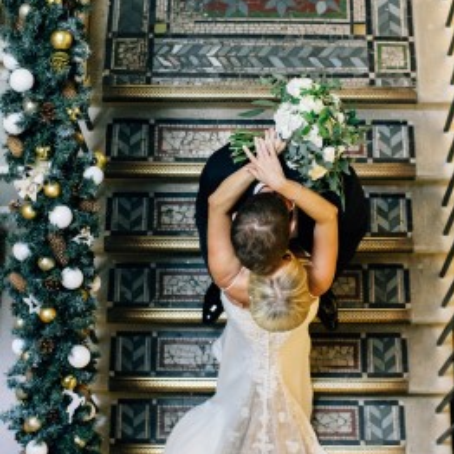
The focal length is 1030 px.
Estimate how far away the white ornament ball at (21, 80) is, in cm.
360.2
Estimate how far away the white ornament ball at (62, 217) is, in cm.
369.5
